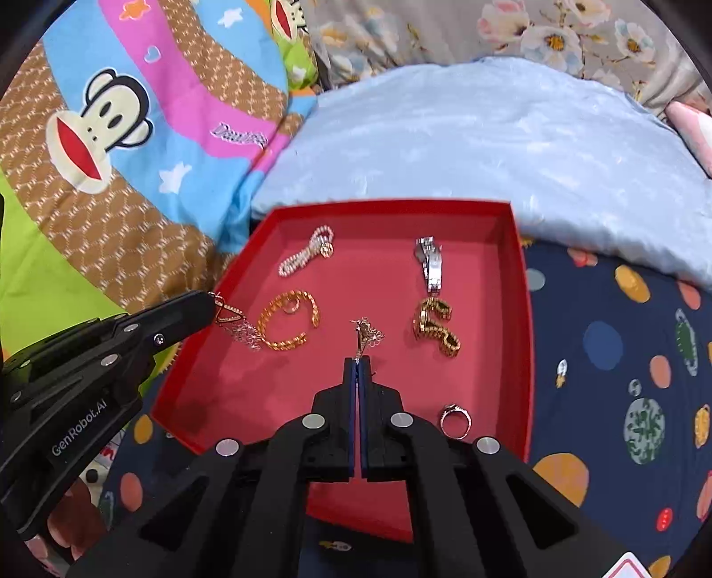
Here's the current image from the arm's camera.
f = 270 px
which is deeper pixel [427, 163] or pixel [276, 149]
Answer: Pixel [276, 149], I'd say.
